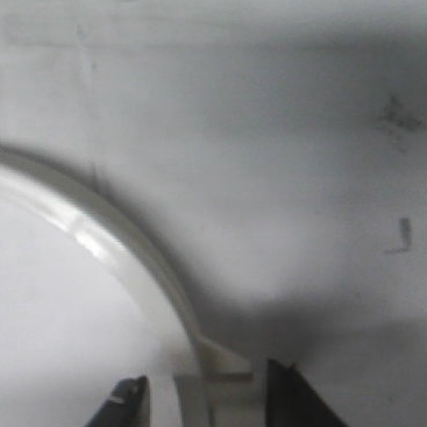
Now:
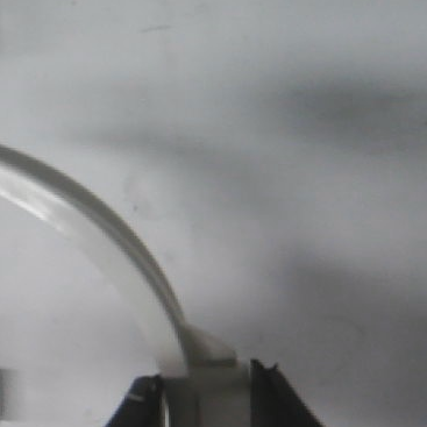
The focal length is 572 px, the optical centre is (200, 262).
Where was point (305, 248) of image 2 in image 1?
out of view
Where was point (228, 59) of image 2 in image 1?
out of view
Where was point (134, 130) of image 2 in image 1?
out of view
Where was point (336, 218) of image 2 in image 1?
out of view
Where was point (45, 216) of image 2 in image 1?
moved
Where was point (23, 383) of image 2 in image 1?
out of view
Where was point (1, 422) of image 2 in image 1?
out of view
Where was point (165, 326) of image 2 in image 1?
moved
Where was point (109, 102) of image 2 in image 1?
out of view
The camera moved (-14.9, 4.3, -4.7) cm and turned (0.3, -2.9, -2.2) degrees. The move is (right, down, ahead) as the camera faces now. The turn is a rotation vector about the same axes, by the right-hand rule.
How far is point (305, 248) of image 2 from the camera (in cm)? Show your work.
In image 1: out of view, so can't triangulate
Depth ≈ 19.5 cm
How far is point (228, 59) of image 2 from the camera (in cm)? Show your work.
In image 1: out of view, so can't triangulate
Depth ≈ 18.6 cm
